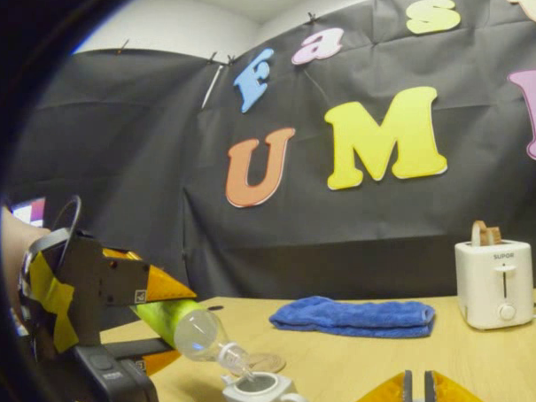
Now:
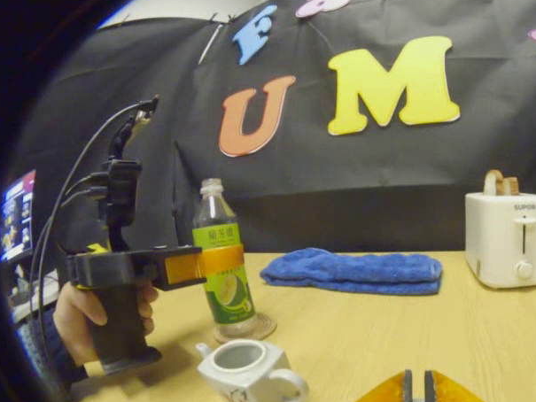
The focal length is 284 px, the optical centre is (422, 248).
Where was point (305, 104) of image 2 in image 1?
[305, 157]
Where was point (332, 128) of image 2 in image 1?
[331, 183]
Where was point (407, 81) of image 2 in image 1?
[397, 135]
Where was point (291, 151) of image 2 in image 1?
[294, 204]
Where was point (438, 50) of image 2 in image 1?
[424, 101]
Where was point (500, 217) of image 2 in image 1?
[482, 266]
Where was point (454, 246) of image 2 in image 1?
[446, 292]
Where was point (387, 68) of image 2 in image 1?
[379, 122]
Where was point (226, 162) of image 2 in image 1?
[234, 212]
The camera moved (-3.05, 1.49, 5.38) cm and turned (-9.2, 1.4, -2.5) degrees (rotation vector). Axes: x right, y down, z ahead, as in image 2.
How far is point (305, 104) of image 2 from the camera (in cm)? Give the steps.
In image 1: (305, 157)
Lens distortion: too large to triangulate
Depth by eye ~ 72.7 cm
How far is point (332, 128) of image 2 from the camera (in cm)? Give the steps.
In image 1: (331, 183)
Lens distortion: too large to triangulate
Depth by eye ~ 72.0 cm
